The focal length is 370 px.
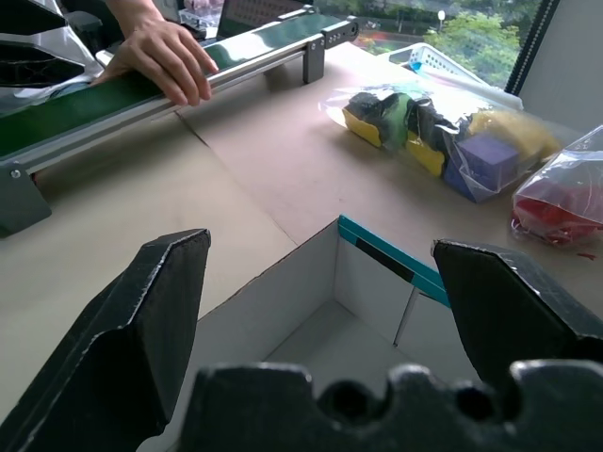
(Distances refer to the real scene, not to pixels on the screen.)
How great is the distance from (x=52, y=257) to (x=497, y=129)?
458 millimetres

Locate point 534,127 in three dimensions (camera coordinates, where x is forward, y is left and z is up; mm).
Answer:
(406, -260, 108)

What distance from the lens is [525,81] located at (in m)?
0.72

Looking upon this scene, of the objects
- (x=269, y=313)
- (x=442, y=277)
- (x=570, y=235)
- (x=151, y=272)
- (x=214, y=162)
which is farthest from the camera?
(x=214, y=162)

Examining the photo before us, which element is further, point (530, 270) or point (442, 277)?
point (442, 277)

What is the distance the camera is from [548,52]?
667mm

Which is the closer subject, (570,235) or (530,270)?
(530,270)

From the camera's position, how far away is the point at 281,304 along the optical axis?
0.849 feet

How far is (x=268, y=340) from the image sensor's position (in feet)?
0.89

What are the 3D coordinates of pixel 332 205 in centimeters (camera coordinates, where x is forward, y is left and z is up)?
(39.9, -3.7, 2.1)

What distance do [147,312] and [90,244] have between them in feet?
1.10

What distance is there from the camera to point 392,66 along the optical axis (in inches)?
26.08

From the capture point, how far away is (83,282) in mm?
314

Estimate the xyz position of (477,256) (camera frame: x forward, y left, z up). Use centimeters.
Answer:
(8.0, -3.9, -0.7)

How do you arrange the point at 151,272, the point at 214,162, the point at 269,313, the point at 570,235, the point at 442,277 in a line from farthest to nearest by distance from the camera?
1. the point at 214,162
2. the point at 570,235
3. the point at 269,313
4. the point at 442,277
5. the point at 151,272

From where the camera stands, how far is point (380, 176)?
43.6cm

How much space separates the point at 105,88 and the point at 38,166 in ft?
0.42

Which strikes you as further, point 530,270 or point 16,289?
point 16,289

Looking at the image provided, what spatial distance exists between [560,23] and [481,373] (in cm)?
79.4

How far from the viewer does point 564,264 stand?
1.103ft

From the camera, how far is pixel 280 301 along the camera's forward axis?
256 mm

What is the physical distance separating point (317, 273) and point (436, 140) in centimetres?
23.2

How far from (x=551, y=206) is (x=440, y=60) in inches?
23.56
